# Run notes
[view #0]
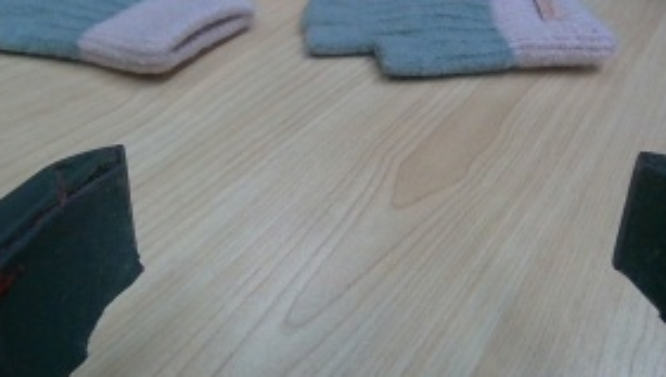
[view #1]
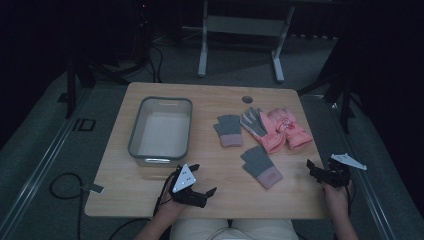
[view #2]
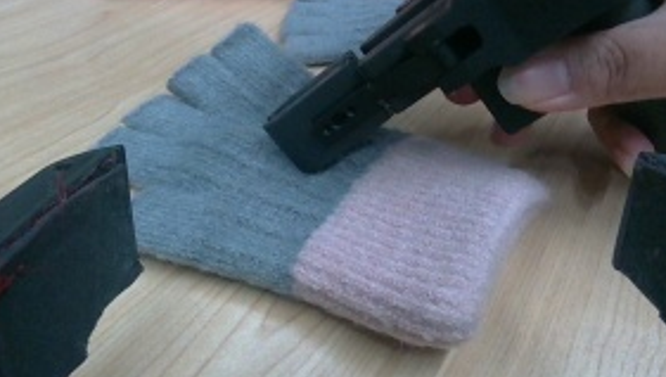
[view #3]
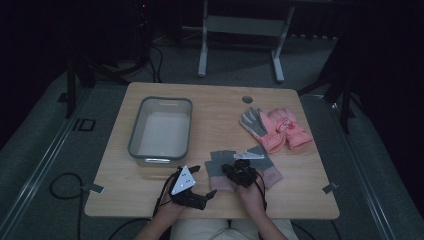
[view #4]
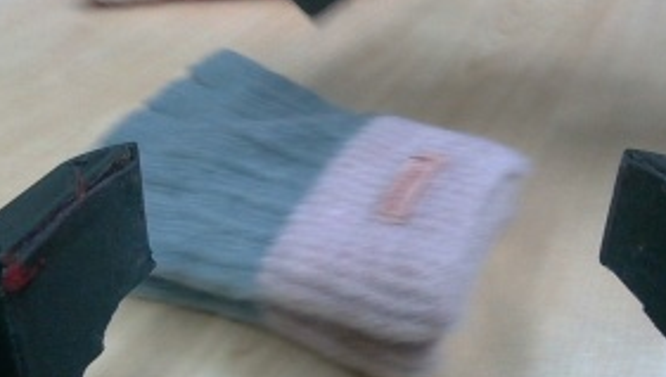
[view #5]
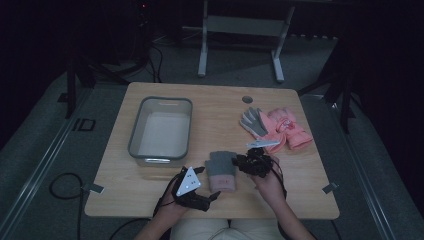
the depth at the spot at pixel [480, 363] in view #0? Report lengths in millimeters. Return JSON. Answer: {"result_mm": 140}
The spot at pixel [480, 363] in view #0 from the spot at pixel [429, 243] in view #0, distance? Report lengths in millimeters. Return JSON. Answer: {"result_mm": 42}
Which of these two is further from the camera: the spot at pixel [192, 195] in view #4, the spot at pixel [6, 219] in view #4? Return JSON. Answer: {"result": "spot at pixel [192, 195] in view #4"}
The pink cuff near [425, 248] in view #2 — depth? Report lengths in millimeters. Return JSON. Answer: {"result_mm": 149}
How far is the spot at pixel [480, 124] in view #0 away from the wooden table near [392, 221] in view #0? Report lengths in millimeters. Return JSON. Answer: {"result_mm": 72}
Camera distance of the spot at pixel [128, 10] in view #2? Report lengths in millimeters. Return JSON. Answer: {"result_mm": 313}
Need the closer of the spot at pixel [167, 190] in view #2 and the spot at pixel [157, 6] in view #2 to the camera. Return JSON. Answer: {"result": "spot at pixel [167, 190] in view #2"}
